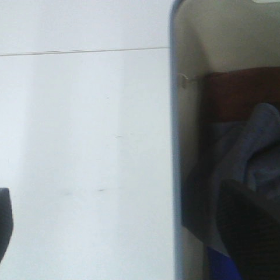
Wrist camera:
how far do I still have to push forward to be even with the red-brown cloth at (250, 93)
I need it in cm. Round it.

Still 30 cm.

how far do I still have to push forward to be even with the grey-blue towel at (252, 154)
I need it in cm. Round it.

Still 24 cm.

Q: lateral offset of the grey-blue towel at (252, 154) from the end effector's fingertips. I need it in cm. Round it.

Roughly 19 cm to the right for the grey-blue towel at (252, 154).

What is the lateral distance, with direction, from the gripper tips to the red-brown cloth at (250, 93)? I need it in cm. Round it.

21 cm to the right, approximately.

